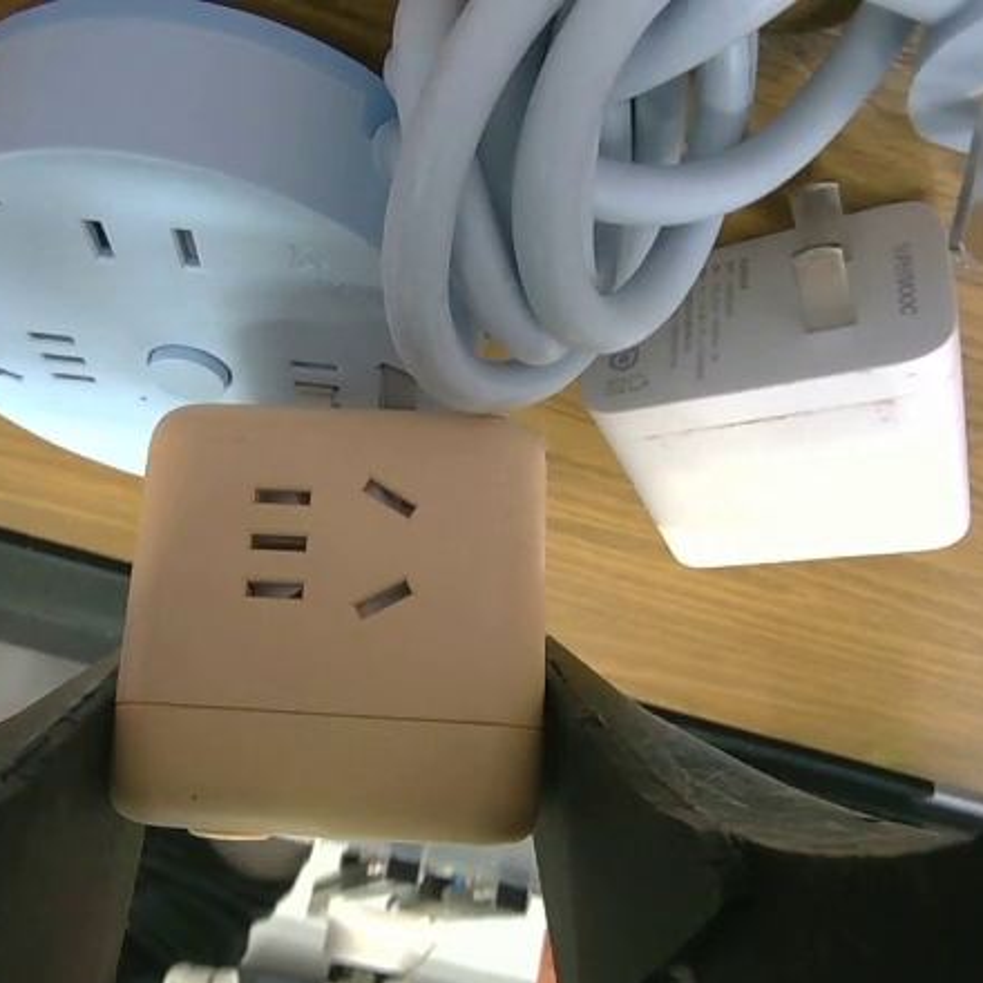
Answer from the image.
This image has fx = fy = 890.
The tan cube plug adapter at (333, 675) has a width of 0.056m.
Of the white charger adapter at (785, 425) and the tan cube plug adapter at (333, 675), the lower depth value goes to the tan cube plug adapter.
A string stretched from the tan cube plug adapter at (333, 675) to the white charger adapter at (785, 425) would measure 0.083m.
